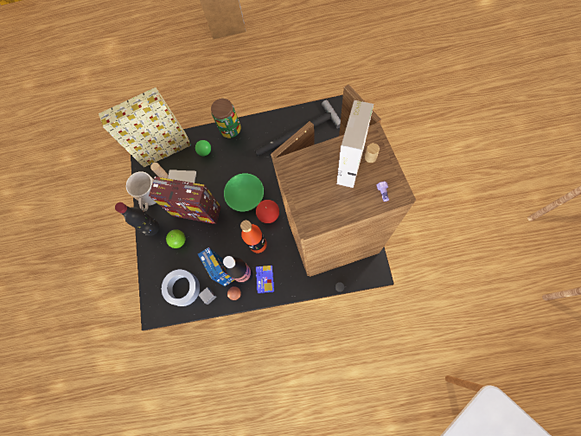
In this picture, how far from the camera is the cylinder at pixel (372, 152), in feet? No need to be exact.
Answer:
3 ft
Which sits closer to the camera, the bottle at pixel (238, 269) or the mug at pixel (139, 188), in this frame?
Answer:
The bottle
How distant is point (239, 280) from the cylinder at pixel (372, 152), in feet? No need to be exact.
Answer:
2 ft
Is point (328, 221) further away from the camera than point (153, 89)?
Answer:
No
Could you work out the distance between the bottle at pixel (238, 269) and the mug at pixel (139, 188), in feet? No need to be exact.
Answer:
2 ft
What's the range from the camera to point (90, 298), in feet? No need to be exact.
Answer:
7 ft
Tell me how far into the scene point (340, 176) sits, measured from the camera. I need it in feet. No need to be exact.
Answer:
3 ft
